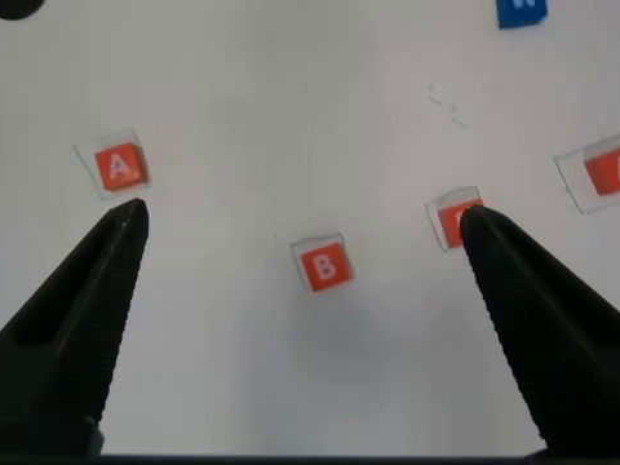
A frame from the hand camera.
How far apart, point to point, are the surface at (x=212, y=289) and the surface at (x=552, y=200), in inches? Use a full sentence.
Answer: The distance of the surface at (x=212, y=289) from the surface at (x=552, y=200) is about 10.7 in.
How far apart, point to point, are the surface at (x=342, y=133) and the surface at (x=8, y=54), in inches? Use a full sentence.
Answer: The distance of the surface at (x=342, y=133) from the surface at (x=8, y=54) is about 11.0 in.
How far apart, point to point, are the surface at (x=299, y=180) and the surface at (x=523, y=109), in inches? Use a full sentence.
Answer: The distance of the surface at (x=299, y=180) from the surface at (x=523, y=109) is about 7.3 in.
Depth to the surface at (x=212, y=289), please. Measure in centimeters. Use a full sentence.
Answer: The camera sees the surface at (x=212, y=289) at a depth of 31.9 cm.
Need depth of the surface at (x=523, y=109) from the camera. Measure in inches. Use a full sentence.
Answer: Seen from the camera, the surface at (x=523, y=109) lies at a depth of 13.5 in.
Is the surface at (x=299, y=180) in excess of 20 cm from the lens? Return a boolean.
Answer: True
